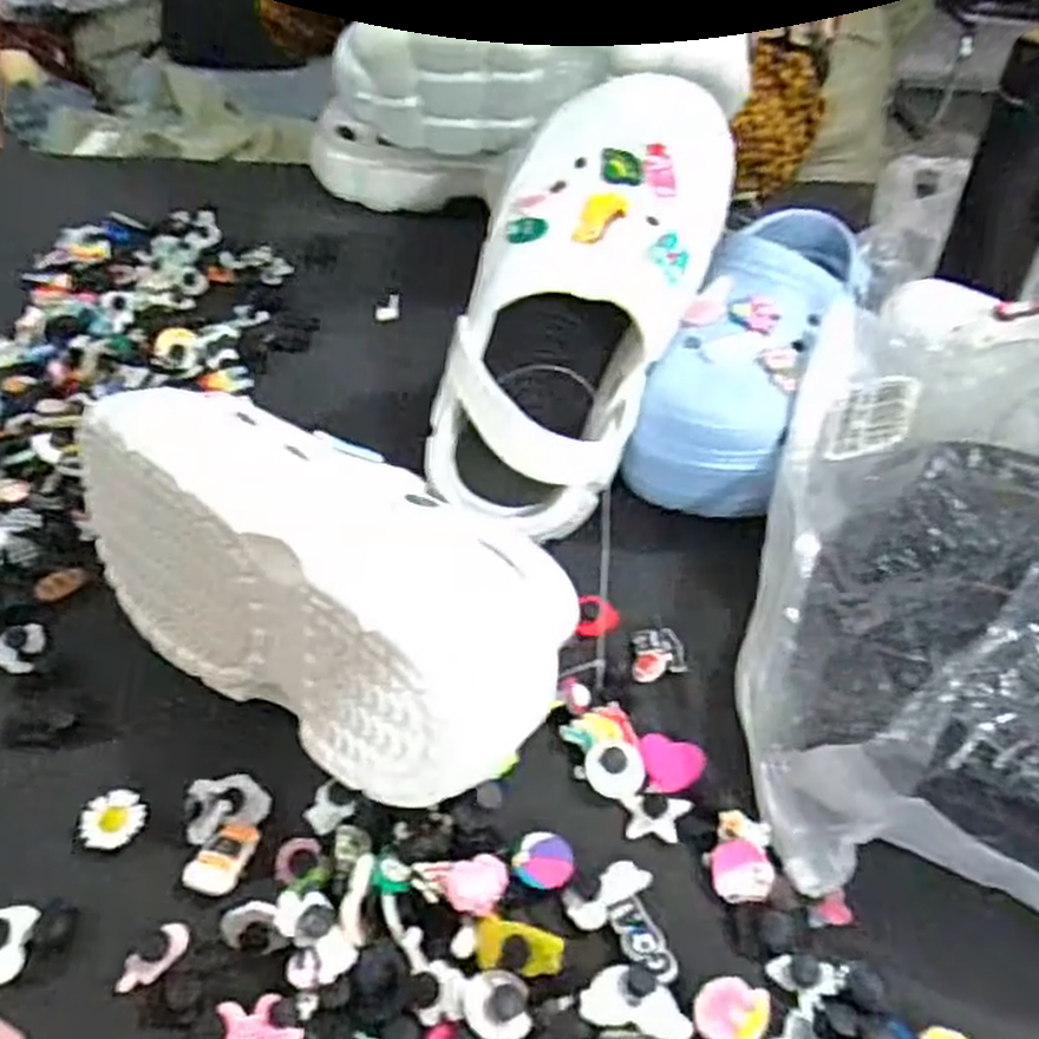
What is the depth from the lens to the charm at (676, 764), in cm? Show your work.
Edge pixels: (643, 763), (706, 763)
Actual size across the view ≈ 2.8 cm
Size in the image = 706 − 643 = 63 px
Focal length ≈ 910 px
Distance from the camera = focal length × actual size ÷ size in the image = 910 × 2.8 ÷ 63 = 40.4 cm
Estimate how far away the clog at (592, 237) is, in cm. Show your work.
Edge pixels: (672, 76), (477, 513)
Actual size across the view ≈ 24.7 cm
Size in the image = √((672 − 477)² + (513 − 76)²) = 479 px
Distance from the camera = focal length × actual size ÷ size in the image = 910 × 24.7 ÷ 479 = 46.9 cm
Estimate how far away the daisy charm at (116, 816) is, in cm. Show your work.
Edge pixels: (78, 820), (146, 820)
Actual size across the view ≈ 2.8 cm
Size in the image = 146 − 78 = 68 px
Distance from the camera = focal length × actual size ÷ size in the image = 910 × 2.8 ÷ 68 = 37.5 cm
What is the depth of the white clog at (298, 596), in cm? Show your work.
Edge pixels: (79, 452), (551, 708)
Actual size across the view ≈ 23.6 cm
Size in the image = √((551 − 79)² + (708 − 452)²) = 537 px
Distance from the camera = focal length × actual size ÷ size in the image = 910 × 23.6 ÷ 537 = 40.0 cm
